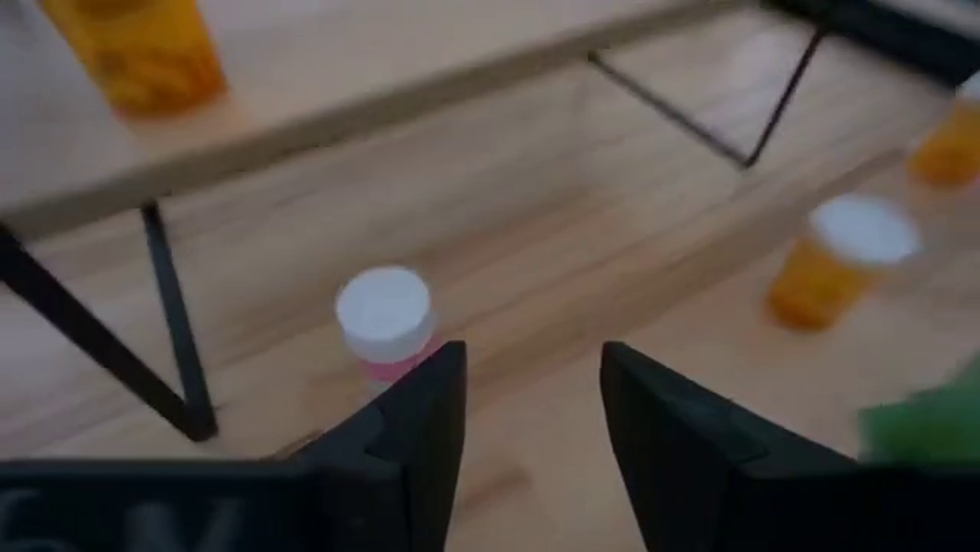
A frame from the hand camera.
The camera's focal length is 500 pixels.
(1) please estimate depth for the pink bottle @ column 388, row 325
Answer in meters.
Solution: about 0.199 m
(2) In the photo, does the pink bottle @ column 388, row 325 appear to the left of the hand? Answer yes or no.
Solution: yes
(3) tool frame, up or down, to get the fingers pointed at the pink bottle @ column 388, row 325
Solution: down
